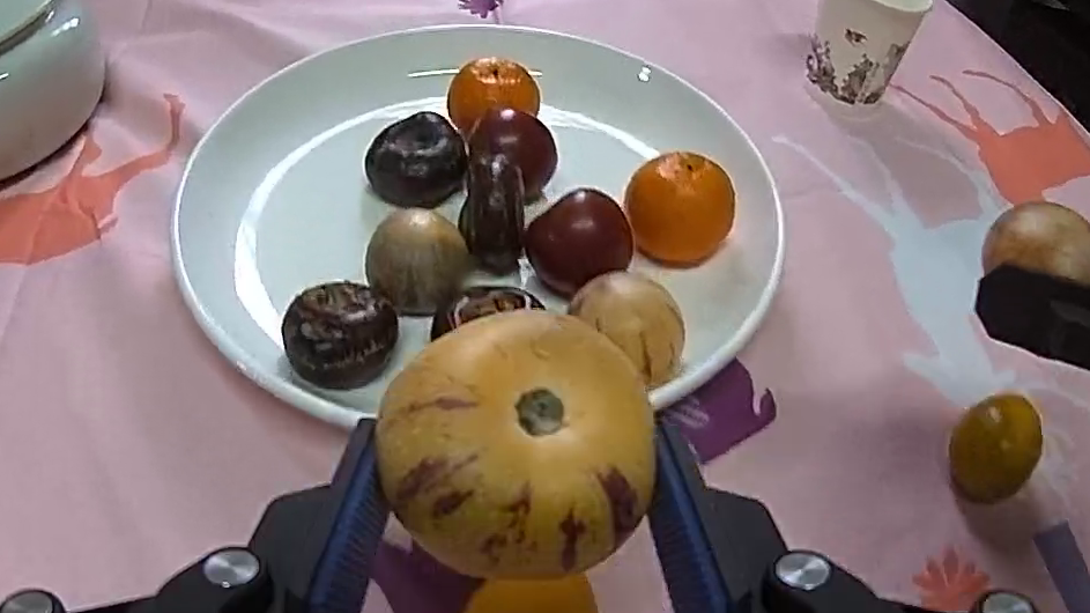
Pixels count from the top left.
Vertical direction in the photo, the round yellow purple-streaked fruit at x=517, y=429 to the white plate at x=280, y=211: up.
Since the white plate at x=280, y=211 won't move, the round yellow purple-streaked fruit at x=517, y=429 must go to the left in the image to meet it.
In terms of distance from the viewer, the round yellow purple-streaked fruit at x=517, y=429 is, compared with the white plate at x=280, y=211, closer.
